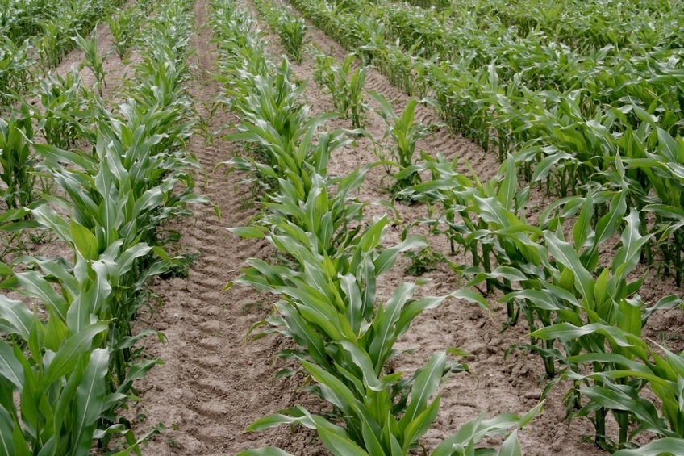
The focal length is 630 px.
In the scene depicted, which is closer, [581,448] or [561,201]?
[581,448]

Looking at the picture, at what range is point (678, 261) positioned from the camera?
328 cm

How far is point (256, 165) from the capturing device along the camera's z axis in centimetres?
399

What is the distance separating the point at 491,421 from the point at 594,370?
0.69m

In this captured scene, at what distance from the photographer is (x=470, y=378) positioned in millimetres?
2879

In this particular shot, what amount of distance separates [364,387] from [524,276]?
89 centimetres

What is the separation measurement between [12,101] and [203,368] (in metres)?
5.41

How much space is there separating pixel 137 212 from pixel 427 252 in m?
1.69

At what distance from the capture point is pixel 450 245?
13.2 feet

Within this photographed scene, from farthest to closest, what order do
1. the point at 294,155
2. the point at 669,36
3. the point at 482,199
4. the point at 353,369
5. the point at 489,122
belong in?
the point at 669,36, the point at 489,122, the point at 294,155, the point at 482,199, the point at 353,369

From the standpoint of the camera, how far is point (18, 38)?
31.6 feet

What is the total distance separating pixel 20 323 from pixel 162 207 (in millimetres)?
1842

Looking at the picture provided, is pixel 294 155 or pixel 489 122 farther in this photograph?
pixel 489 122

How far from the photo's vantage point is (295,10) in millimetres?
17219

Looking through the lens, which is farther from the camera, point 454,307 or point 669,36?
point 669,36

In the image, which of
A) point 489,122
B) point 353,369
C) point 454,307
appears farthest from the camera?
point 489,122

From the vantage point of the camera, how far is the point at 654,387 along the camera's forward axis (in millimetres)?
1919

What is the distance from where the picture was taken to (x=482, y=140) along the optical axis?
17.7 feet

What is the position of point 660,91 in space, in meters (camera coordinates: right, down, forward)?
(2.26, -0.97, 4.45)

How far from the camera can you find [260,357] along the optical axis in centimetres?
328

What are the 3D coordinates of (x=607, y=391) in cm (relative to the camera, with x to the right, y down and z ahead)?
(87, 53, 204)

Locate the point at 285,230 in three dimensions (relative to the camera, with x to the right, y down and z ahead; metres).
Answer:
(-0.28, 0.01, 3.11)

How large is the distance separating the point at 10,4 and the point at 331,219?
9.57m
